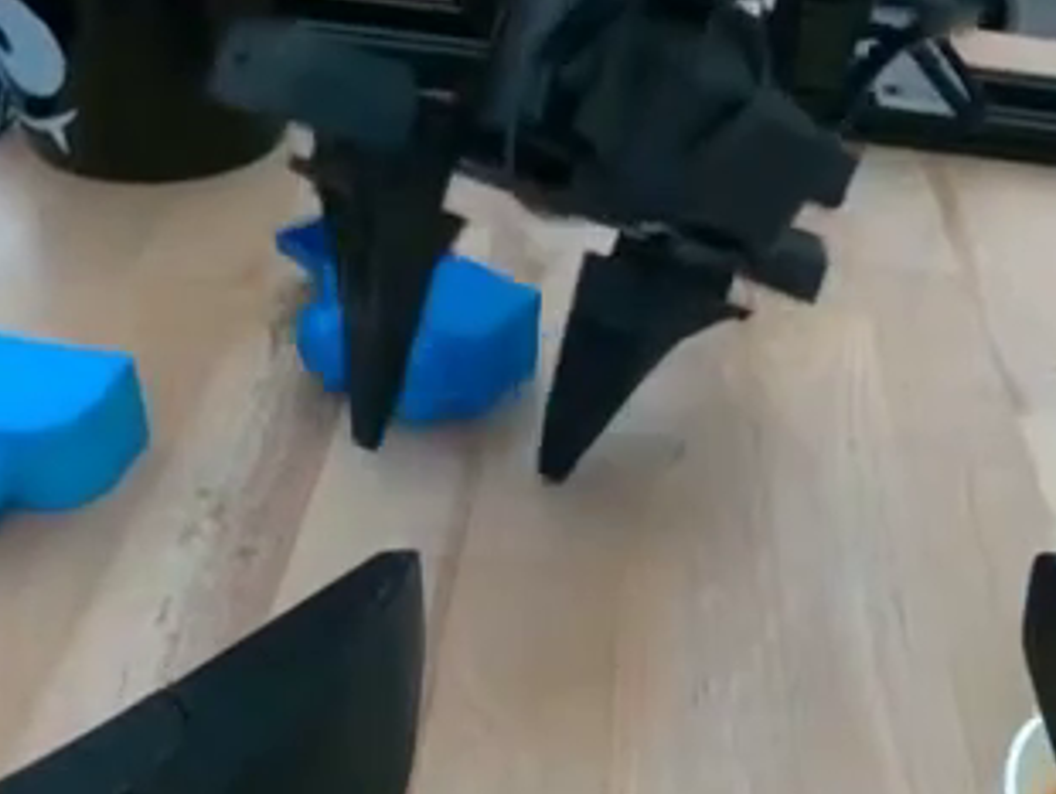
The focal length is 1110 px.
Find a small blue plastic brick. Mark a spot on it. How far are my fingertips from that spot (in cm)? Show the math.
Where the fingertips would meet: at (738, 600), depth: about 10.9 cm
Small blue plastic brick: at (15, 410), depth: about 29.6 cm
Forward = object depth - fingertip depth = 29.6 - 10.9 = 18.7 cm
Right of the fingertips: about -17.6 cm
Down from the fingertips: about -1.9 cm
Total distance = sqrt(forward^2 + right^2 + down^2) = sqrt(18.7^2 + (-17.6)^2 + (-1.9)^2) = 25.7 cm
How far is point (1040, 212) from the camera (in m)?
0.524
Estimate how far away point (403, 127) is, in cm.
25.4
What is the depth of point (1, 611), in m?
0.285
